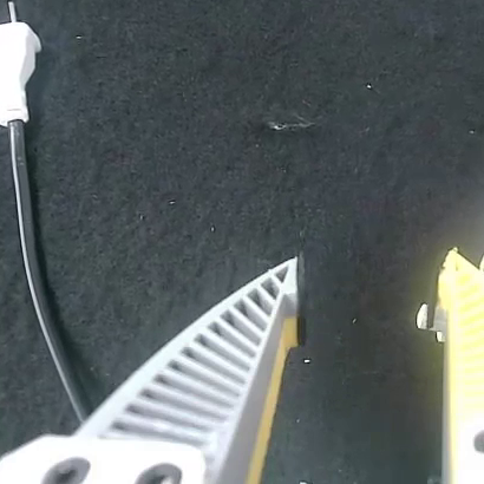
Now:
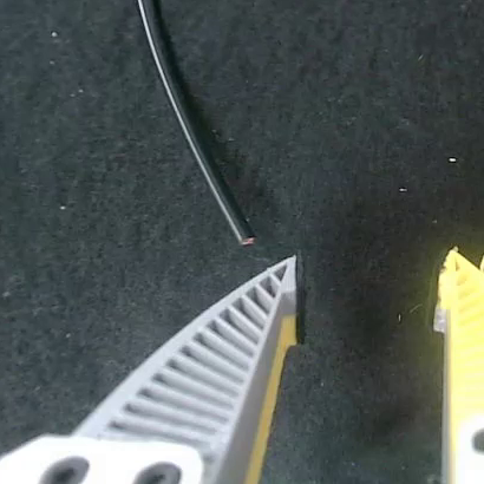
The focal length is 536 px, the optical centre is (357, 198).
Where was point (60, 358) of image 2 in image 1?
out of view
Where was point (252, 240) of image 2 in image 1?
hidden
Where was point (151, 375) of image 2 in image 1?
on the gripper
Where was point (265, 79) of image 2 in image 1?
[141, 316]
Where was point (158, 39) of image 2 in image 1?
[45, 296]
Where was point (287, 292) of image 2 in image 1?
on the gripper
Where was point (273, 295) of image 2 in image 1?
on the gripper
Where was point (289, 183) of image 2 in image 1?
hidden
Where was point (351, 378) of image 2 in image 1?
out of view
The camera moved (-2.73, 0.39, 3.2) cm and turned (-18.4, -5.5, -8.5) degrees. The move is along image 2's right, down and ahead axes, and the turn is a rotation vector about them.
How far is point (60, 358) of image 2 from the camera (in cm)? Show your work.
Match in image 1: out of view, so can't triangulate
Estimated depth ≈ 14.4 cm
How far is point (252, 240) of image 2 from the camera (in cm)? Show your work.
Match in image 1: hidden, so can't triangulate
Estimated depth ≈ 14.5 cm
